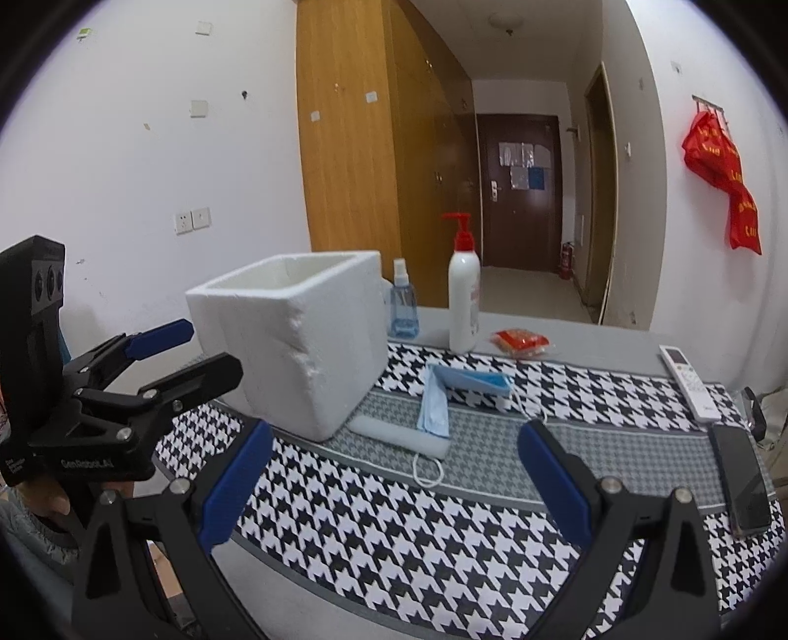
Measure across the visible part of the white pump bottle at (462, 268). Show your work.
Actual size ≈ 19.6 cm
Endpoints: (460, 212), (466, 352)
Size in pixels = sqrt((466 - 460)^2 + (352 - 212)^2) = 140 px
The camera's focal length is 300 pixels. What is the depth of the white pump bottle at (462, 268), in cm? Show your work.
Depth = focal length * actual size / size in pixels = 300 * 19.6 / 140 = 42.0 cm
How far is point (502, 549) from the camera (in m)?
0.17
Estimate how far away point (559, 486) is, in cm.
7.2
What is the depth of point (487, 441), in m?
0.28
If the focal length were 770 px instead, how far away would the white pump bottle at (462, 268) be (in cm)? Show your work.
Depth = focal length * actual size / size in pixels = 770 * 19.6 / 140 = 107.8 cm
